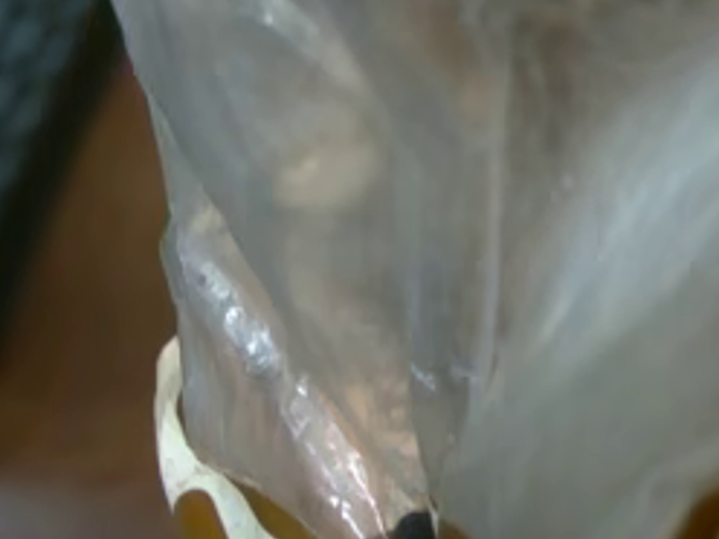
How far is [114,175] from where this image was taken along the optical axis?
1.895 ft

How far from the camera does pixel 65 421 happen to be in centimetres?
55.3

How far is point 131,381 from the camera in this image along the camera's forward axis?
0.533 m

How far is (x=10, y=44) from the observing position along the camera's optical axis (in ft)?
1.729

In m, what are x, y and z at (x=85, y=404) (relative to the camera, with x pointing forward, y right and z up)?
(0.547, -0.147, -0.073)

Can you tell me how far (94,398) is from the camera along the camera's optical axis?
1.787ft

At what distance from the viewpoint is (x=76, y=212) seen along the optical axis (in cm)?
58.8

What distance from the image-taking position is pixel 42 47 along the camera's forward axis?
0.544m

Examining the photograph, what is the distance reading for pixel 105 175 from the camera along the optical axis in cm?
58.2

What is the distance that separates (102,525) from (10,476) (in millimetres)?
79

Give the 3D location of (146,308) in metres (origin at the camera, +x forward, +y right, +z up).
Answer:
(0.540, -0.114, -0.021)

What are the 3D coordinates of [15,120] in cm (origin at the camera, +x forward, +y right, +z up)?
(54.7, -18.7, 8.3)

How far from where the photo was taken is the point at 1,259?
0.576 metres
